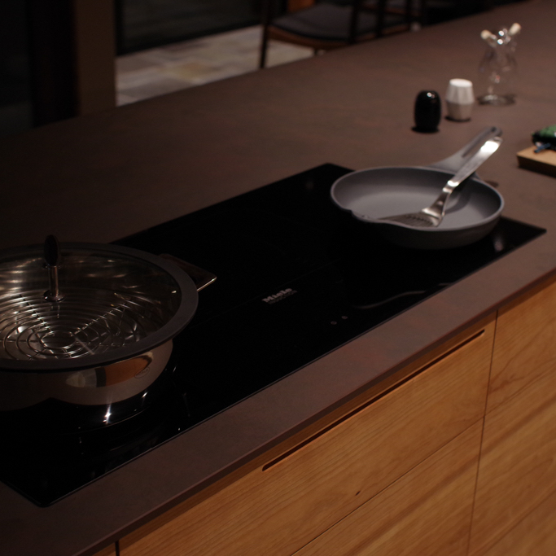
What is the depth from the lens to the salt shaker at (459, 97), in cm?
209.3
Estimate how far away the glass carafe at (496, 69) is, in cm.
219.1
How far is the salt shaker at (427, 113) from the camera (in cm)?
202.1
